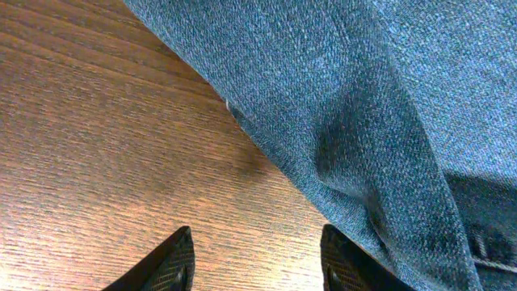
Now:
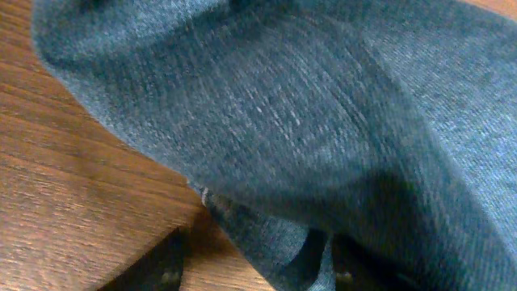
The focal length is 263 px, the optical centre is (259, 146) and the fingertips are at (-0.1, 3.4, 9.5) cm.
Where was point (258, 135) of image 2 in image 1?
[274, 42]
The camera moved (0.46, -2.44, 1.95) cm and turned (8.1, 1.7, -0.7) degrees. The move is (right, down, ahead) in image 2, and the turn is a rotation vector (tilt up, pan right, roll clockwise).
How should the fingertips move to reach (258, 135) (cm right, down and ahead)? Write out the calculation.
Same point in image 1: (274, 42)
Lens distortion: small
Corrected for the turn = (274, 42) rotated by (-8.1, -1.7, 0.7) degrees = (267, 83)
Shift in y = 83 − 135 = -52 px
Pixels from centre = 83 − 146 = -63 px
Depth = (focal length × move down − pixels from centre × move ahead) / shift = (263 × (-2.44) − (-63) × 1.95) / (-52) = (-641.72 − (-122.85)) / (-52) = -518.87 / (-52) = 10.0 cm
Right of the camera = (x − centre x) × depth / focal length = (258 − 259) × 10.0 / 263 = 0.0 cm
Down from the camera = (y − centre y) × depth / focal length = (135 − 146) × 10.0 / 263 = -0.4 cm
Offset = (right, down, depth) − fingertips = (0.0, -0.4, 10.0) − (-0.1, 3.4, 9.5) = (0.1, -3.8, 0.5) cm
Would closing now pinch that exact spot? no
